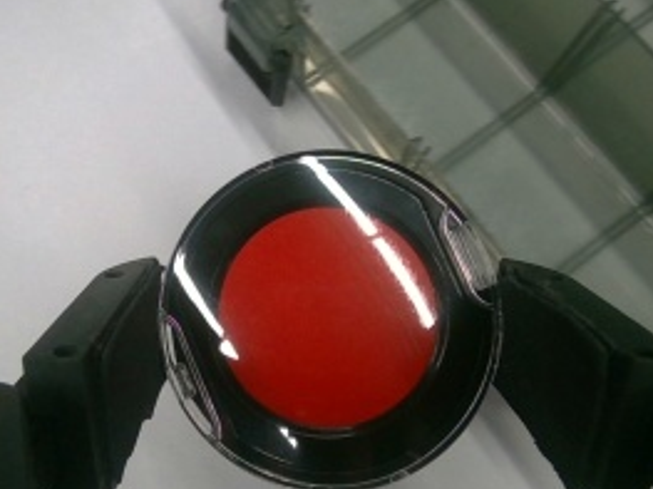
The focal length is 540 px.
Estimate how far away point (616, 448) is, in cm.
6.7
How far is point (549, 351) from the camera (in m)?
0.079
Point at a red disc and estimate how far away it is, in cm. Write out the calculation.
Location: (326, 296)
Edge pixels: (328, 209), (328, 428)
Apparent size = 428 - 209 = 219 px
True size ≈ 3.5 cm
Depth = focal length * true size / apparent size = 540 * 3.5 / 219 = 8.6 cm
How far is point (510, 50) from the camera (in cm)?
17.2
